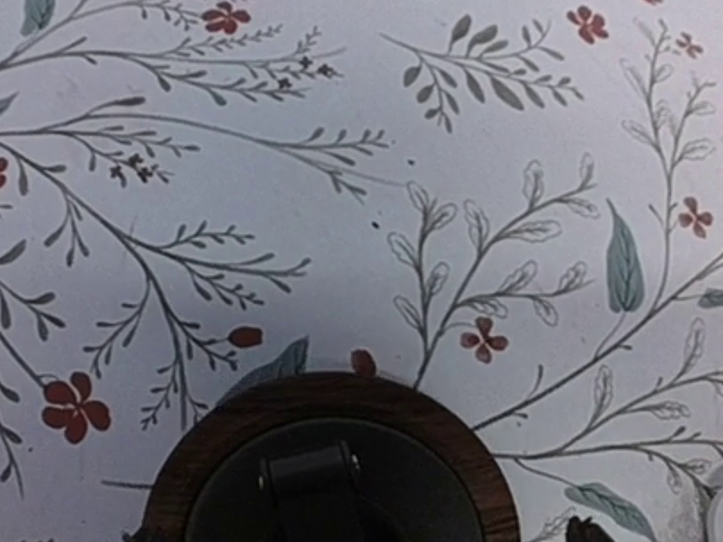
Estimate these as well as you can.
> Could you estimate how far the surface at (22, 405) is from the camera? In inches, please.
About 5.6 in.
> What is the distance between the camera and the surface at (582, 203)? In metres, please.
About 0.176 m.
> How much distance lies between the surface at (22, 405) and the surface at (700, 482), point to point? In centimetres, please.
About 19.2 cm.
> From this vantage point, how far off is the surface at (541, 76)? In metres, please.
About 0.189 m.
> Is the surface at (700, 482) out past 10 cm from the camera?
Yes.
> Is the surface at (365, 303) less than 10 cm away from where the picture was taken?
No.
